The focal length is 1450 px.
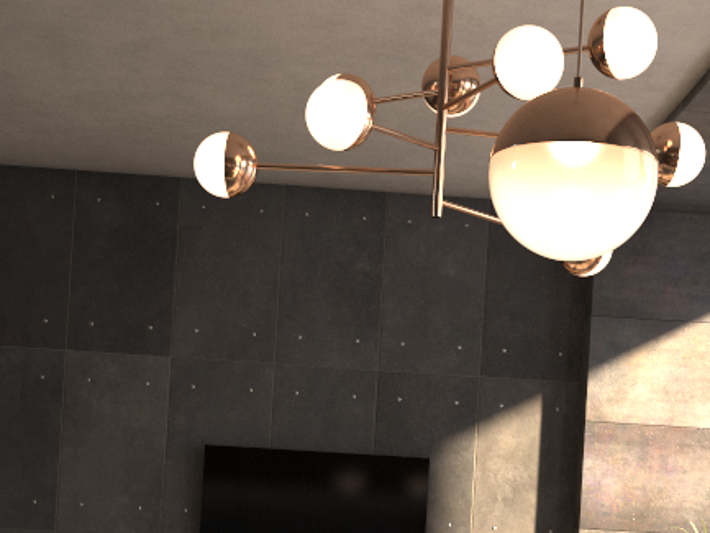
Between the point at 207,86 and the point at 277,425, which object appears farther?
the point at 277,425

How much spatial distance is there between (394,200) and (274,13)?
2786mm

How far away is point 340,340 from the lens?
27.2 ft

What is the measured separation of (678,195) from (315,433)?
93.4 inches

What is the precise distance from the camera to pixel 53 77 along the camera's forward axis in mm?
6749

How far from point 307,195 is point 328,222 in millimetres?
191

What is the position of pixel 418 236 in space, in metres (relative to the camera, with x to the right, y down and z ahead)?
(0.37, -0.16, 8.40)

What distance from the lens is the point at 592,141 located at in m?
1.99

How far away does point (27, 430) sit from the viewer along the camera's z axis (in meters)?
8.14

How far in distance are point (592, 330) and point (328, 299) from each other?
4.92 feet

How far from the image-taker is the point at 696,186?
767 centimetres

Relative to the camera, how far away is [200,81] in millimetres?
6648

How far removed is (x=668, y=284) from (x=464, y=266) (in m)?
1.15

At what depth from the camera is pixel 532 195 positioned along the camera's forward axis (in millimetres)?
2014

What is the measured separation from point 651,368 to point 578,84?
619 centimetres

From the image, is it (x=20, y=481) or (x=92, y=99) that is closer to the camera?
(x=92, y=99)

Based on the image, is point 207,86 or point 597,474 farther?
point 597,474

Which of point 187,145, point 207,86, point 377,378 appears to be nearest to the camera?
point 207,86

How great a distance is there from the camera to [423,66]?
20.5 ft

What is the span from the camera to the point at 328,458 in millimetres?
8077

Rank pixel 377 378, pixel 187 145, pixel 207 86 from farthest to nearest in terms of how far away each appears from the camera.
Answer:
1. pixel 377 378
2. pixel 187 145
3. pixel 207 86

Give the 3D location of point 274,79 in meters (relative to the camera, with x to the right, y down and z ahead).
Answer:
(-0.35, -0.79, 6.55)

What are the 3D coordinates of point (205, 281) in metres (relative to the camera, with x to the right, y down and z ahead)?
(-0.84, 0.09, 8.32)
